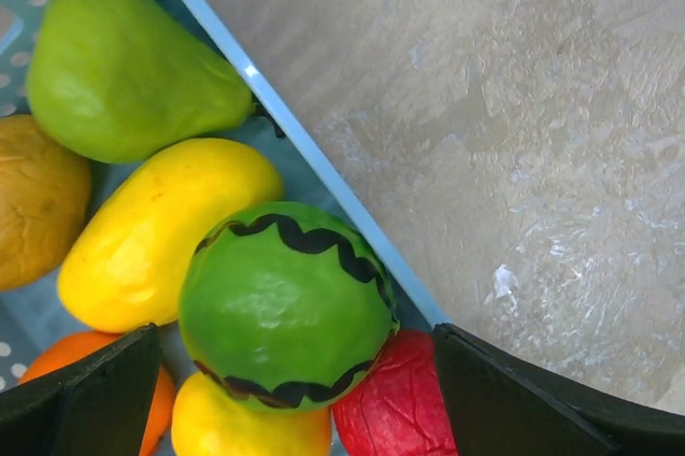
Question: Gripper needs to go left or right to reach the red fruit located at [393, 425]?
Answer: right

